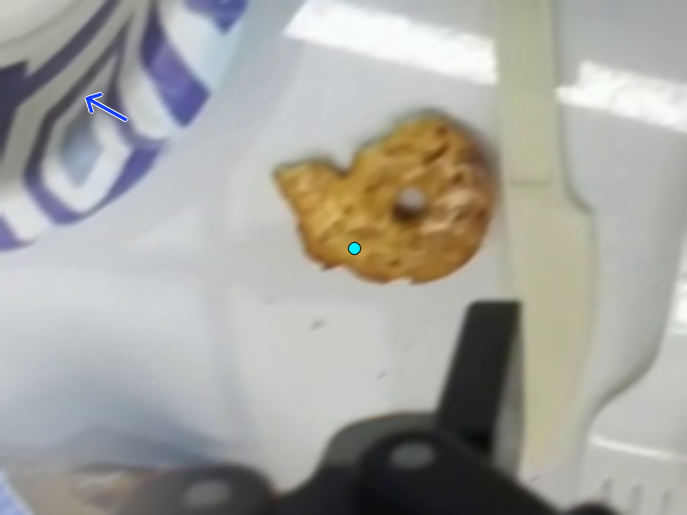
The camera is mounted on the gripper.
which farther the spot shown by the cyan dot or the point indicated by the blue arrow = spot shown by the cyan dot
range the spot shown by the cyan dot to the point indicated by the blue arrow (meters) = 0.058
